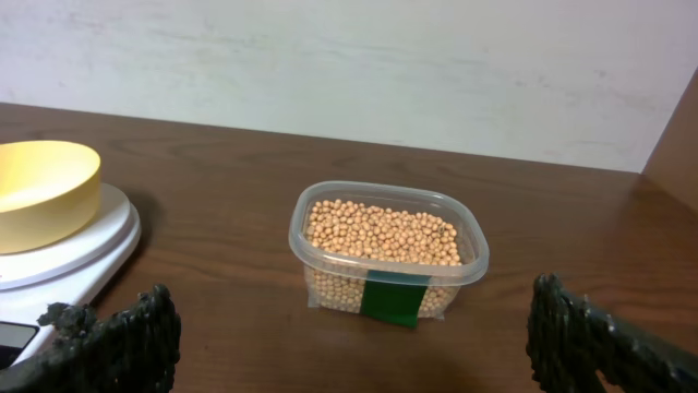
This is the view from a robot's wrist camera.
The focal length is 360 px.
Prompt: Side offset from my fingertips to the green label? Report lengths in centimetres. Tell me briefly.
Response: Roughly 3.4 cm to the right.

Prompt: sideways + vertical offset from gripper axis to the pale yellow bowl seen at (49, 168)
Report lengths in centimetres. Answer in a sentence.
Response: The gripper should go 27.5 cm to the left and 4.1 cm down.

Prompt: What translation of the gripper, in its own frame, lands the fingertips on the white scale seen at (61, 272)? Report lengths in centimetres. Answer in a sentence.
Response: The TCP reaches the white scale seen at (61, 272) after a tool-frame translation of 21.6 cm to the left, 9.2 cm down and 14.3 cm forward.

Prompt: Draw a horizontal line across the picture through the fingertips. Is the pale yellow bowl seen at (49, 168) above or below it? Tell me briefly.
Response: The pale yellow bowl seen at (49, 168) appears above the fingertips in the picture.

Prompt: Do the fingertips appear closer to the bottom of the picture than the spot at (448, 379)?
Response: No.

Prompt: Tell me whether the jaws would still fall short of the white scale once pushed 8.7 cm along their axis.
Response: Yes

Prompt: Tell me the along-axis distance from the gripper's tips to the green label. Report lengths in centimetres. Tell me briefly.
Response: 14.5 cm from the fingertips.

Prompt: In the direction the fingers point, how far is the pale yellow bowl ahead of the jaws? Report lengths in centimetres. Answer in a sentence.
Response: That'd be 23.0 cm.

